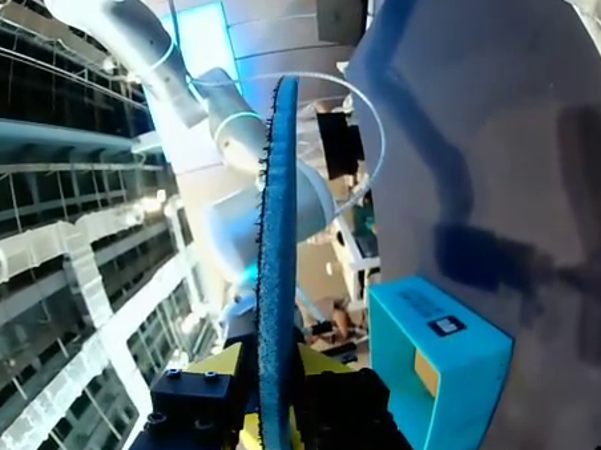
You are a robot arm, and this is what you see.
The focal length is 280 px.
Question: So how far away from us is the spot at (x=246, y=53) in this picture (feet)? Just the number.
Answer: 5.8

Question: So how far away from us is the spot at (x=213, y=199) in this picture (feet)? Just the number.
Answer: 7.5

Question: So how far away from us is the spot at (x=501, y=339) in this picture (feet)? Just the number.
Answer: 1.0

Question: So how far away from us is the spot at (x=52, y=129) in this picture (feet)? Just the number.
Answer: 9.5

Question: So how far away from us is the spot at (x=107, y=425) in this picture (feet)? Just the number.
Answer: 9.9

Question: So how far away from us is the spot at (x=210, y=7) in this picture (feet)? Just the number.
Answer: 4.3

